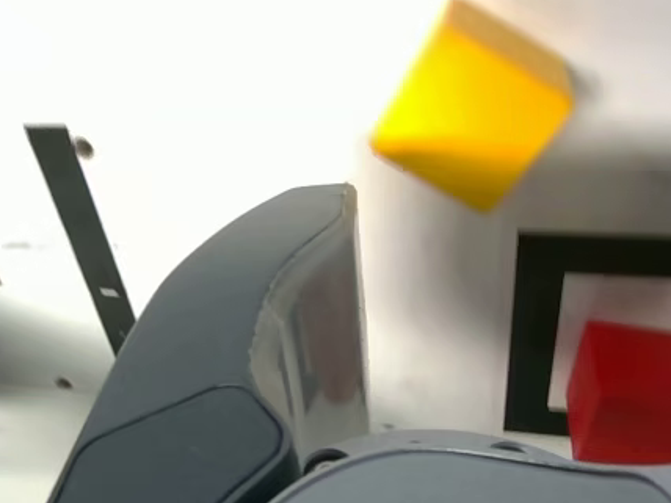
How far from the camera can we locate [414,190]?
0.722ft

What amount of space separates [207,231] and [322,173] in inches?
2.28

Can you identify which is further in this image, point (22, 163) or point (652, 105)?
point (22, 163)

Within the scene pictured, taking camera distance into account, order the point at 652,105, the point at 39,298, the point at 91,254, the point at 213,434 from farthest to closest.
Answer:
the point at 39,298
the point at 91,254
the point at 652,105
the point at 213,434

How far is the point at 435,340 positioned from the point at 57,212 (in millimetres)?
170

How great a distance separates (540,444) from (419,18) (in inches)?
7.64

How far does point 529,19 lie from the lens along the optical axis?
0.18 meters

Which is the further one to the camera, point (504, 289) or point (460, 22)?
point (504, 289)

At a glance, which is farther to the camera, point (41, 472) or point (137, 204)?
point (41, 472)

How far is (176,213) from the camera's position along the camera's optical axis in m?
0.25

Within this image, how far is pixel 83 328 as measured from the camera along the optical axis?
30.1 centimetres

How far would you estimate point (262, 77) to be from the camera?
0.21 meters

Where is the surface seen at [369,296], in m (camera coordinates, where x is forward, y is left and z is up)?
(0.251, -0.014, -0.019)

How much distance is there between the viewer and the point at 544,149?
201 mm

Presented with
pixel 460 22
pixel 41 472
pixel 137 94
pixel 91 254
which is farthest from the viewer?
pixel 41 472

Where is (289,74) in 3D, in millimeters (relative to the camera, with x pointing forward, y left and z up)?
(207, 16, 60)

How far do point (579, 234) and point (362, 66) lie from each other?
96 millimetres

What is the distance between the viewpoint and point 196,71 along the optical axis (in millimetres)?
214

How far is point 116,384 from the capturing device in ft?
0.26

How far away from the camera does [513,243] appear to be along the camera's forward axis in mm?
223

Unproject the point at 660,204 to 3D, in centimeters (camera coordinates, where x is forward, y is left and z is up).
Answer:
(20.2, -10.9, 1.6)

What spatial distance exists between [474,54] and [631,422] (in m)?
0.14

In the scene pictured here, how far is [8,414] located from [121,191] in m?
0.19
